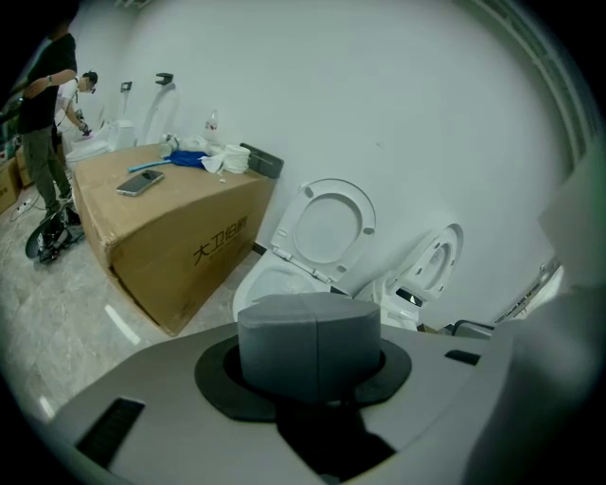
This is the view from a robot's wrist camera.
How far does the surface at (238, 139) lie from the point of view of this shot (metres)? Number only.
0.702
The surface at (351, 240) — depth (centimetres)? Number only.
56.5
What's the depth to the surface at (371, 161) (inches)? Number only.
25.1
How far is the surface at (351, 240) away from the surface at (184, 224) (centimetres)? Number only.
57.2
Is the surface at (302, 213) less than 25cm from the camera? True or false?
False
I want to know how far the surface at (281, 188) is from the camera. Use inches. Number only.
31.9
